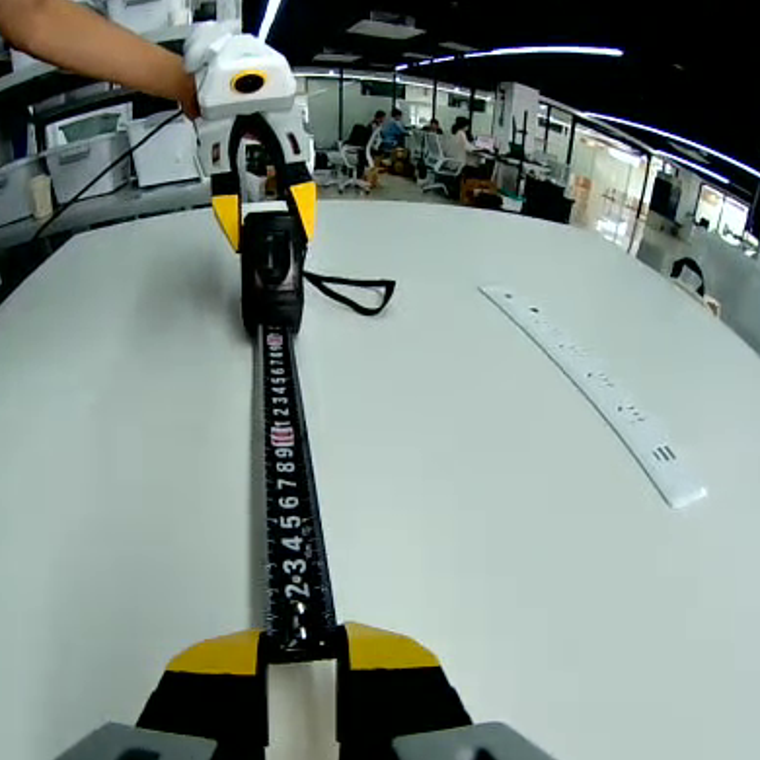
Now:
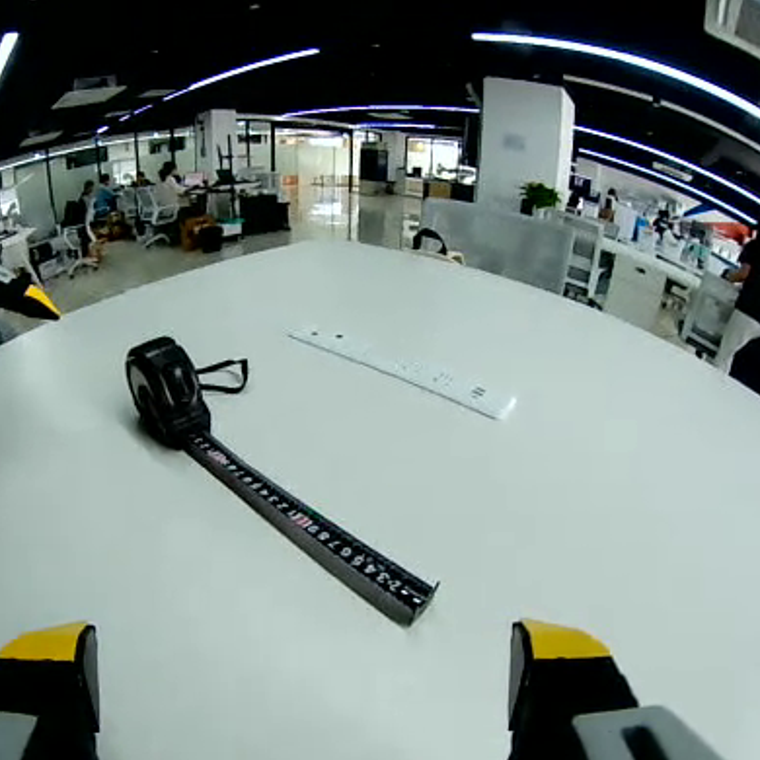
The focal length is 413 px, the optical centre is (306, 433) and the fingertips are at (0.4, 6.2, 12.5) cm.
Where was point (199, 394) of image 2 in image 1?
[299, 287]
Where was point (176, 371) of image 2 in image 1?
[272, 246]
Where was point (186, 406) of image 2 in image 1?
[274, 294]
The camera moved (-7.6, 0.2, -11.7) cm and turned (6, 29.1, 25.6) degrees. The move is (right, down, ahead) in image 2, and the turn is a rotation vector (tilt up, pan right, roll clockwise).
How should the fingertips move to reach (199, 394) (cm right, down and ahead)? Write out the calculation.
Same point in image 1: (299, 287)
Lens distortion: small
Corrected for the turn = (299, 287) rotated by (-6, -29.1, -25.6) degrees = (10, 382)
Disparity in x = 10 − 199 = -189 px
Pixels from centre = 10 − 306 = -296 px
Depth = (focal length × move right − pixels from centre × move ahead) / disparity = (413 × (-7.6) − (-296) × (-11.7)) / (-189) = (-3138.8 − 3463.2) / (-189) = -6602 / (-189) = 34.9 cm
Right of the camera ≈ -9.2 cm
Down from the camera ≈ -3.4 cm
From the fingertips = (right, down, depth) − fingertips = (-9.2, -3.4, 34.9) − (0.4, 6.2, 12.5) = (-9.6, -9.6, 22.4) cm
Between the fingers? no
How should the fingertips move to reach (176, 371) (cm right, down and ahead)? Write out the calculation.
Same point in image 1: (272, 246)
Lens distortion: small
Corrected for the turn = (272, 246) rotated by (-6, -29.1, -25.6) degrees = (-49, 348)
Disparity in x = -49 − 176 = -225 px
Pixels from centre = -49 − 306 = -355 px
Depth = (focal length × move right − pixels from centre × move ahead) / disparity = (413 × (-7.6) − (-355) × (-11.7)) / (-225) = (-3138.8 − 4153.5) / (-225) = -7292.3 / (-225) = 32.4 cm
Right of the camera ≈ -10.6 cm
Down from the camera ≈ -5.1 cm
From the fingertips = (right, down, depth) − fingertips = (-10.6, -5.1, 32.4) − (0.4, 6.2, 12.5) = (-11.0, -11.3, 19.9) cm
Between the fingers? no
